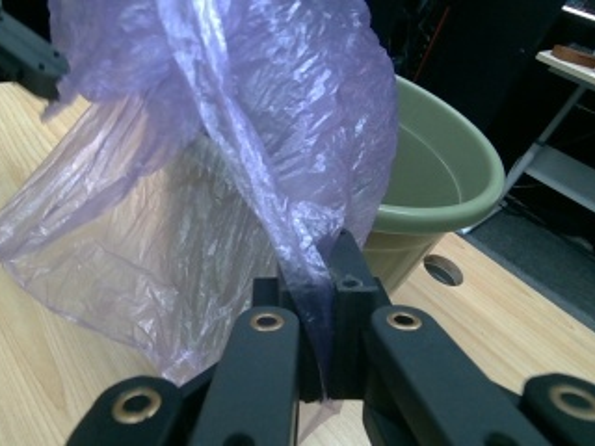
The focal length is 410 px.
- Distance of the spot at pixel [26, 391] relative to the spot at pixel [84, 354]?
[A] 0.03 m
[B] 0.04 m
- B
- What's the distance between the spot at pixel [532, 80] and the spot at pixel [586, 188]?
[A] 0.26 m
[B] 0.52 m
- B
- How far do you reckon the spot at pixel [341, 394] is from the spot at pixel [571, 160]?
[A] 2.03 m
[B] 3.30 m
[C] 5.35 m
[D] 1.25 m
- A
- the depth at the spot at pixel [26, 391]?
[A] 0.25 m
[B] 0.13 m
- A
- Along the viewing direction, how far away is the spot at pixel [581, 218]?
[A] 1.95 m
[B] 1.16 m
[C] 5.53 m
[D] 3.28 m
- A
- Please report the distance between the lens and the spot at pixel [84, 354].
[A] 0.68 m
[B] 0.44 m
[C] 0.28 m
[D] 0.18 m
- C
